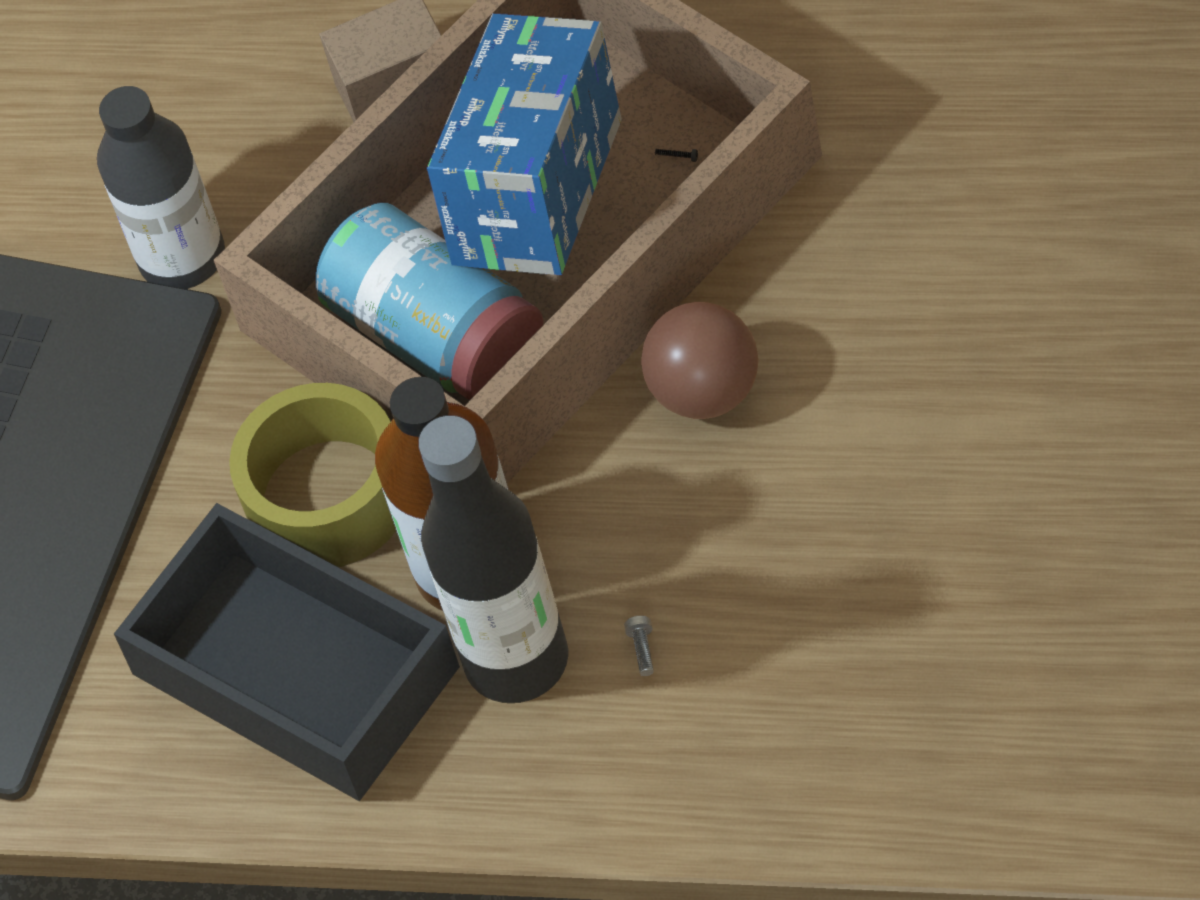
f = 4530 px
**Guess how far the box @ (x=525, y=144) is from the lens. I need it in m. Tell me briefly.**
In this image, the depth of the box @ (x=525, y=144) is roughly 2.54 m.

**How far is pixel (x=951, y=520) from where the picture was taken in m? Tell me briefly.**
The distance between the lens and pixel (x=951, y=520) is 2.55 m.

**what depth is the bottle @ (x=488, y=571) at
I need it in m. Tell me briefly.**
In this image, the depth of the bottle @ (x=488, y=571) is roughly 2.40 m.

